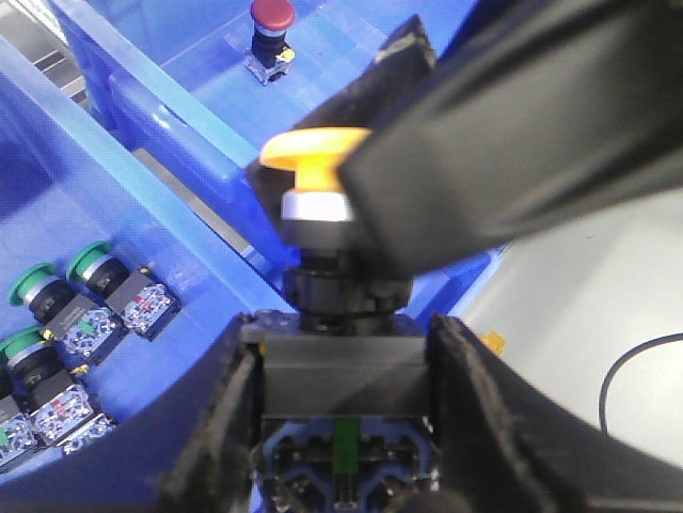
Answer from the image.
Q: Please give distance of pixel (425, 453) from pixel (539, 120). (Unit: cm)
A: Roughly 7.2 cm in a straight line.
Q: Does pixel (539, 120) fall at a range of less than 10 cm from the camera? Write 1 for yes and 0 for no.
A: 1
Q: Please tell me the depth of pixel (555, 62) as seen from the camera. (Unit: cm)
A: About 8.4 cm from the camera.
